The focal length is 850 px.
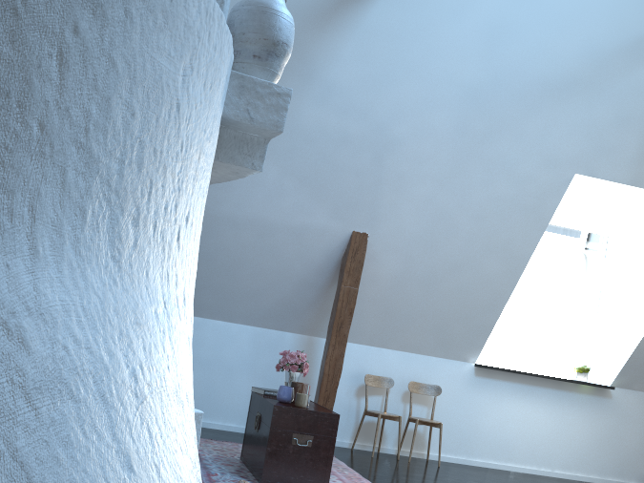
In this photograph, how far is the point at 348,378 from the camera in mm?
7761

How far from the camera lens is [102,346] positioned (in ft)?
4.35

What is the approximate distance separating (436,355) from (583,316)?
1769 cm

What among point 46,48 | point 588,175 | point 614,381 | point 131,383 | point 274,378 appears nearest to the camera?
point 46,48

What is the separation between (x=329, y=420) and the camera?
5211mm

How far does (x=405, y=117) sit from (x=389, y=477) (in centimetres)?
272

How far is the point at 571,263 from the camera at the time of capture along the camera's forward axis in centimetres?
1422

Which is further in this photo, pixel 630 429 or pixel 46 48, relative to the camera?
pixel 630 429

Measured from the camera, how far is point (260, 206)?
686 cm

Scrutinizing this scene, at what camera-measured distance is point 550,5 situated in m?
6.05

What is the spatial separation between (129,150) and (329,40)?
15.7 feet

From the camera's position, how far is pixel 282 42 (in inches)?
94.0

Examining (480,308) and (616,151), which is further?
(480,308)

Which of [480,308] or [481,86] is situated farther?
[480,308]

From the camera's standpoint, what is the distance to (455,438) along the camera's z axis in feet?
26.1

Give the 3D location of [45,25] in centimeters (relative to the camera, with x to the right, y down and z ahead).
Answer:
(-42, -33, 128)

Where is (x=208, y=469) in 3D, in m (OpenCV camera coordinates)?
(-0.72, 1.44, 5.30)

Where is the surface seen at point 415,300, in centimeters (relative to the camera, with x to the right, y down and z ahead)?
(83, 52, 755)

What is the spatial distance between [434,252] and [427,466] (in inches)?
73.6

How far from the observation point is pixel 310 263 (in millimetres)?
7231

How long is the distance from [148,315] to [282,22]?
3.77ft

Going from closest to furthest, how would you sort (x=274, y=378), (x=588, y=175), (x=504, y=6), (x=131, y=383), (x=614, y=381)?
(x=131, y=383), (x=504, y=6), (x=588, y=175), (x=274, y=378), (x=614, y=381)

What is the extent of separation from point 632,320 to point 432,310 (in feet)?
6.85
